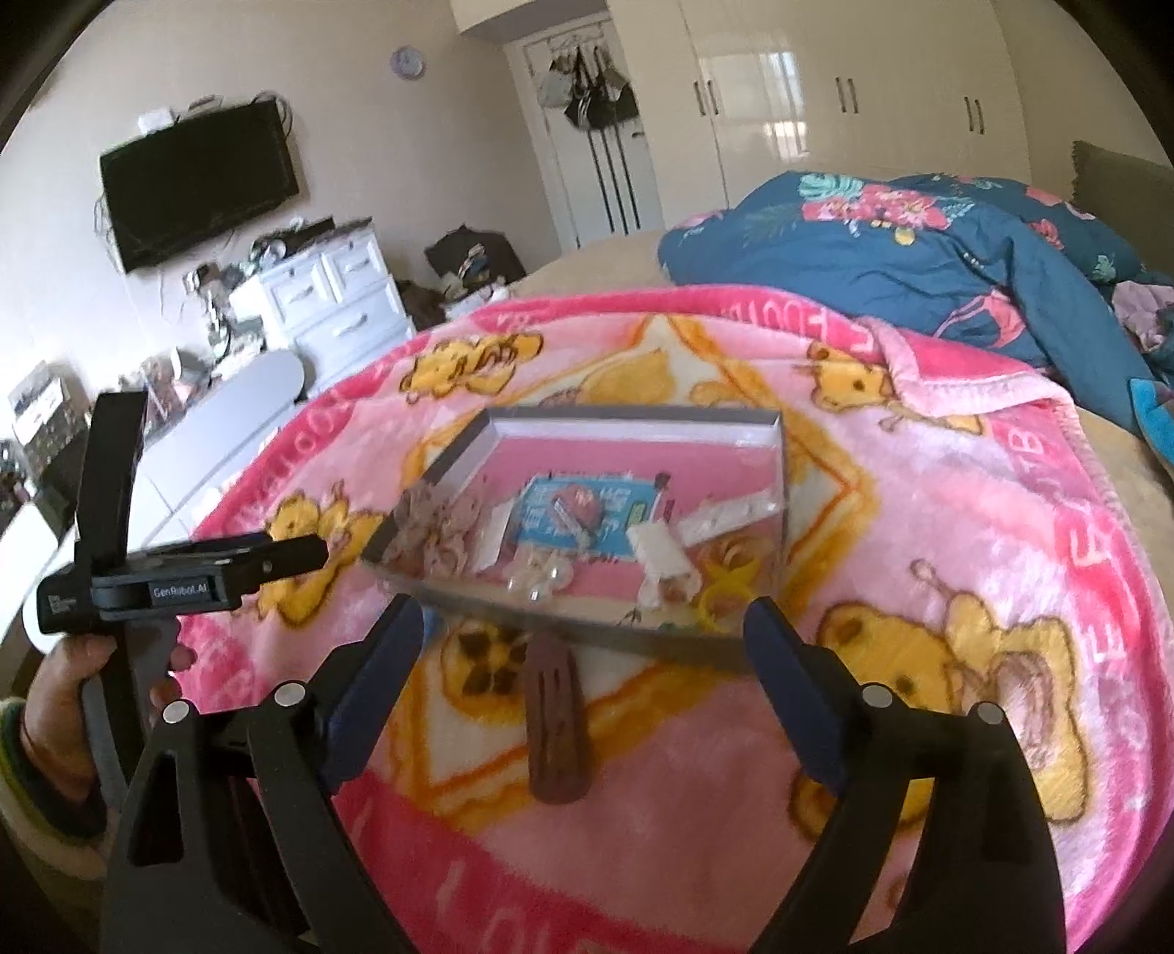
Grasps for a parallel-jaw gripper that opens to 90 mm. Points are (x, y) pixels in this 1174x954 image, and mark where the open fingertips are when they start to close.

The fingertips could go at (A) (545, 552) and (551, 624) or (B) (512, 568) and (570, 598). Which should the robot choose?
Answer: B

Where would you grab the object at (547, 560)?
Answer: [[500, 574], [573, 601]]

